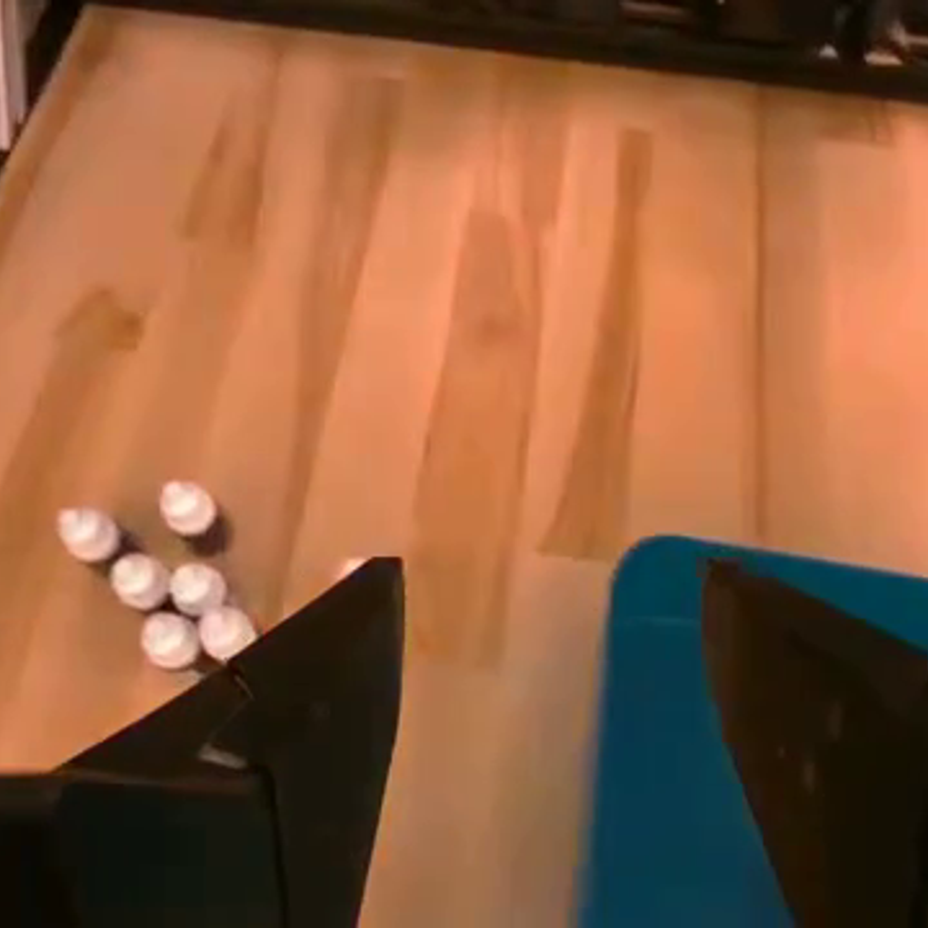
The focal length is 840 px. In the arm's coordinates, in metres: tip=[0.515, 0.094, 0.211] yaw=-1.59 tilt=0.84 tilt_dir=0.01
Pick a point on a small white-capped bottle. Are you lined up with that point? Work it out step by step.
Small white-capped bottle: pixel (228, 619)
Spot straight below the gripper: (533, 792)
Error right in the image: about -0.103 m
Error up in the image: about 0.049 m
Image right, in the arm's axes = (cos(yaw), sin(yaw)) = (cos(-1.59), sin(-1.59)) = (-0.019, -1.000)
Image up, in the arm's axes = (-sin(yaw), cos(yaw)) = (1.000, -0.019)
Move = error right * image right + error up * image up = -0.103 * (-0.019, -1.000) + 0.049 * (1.000, -0.019) = (0.051, 0.102) m
Target = tip + move = (0.515, 0.094) + (0.051, 0.102) = (0.566, 0.196) m
Length of the move = sqrt(0.051^2 + 0.102^2) = 0.114 m
Lined up (within 0.02 m)? 0.114 >= 0.02, so no
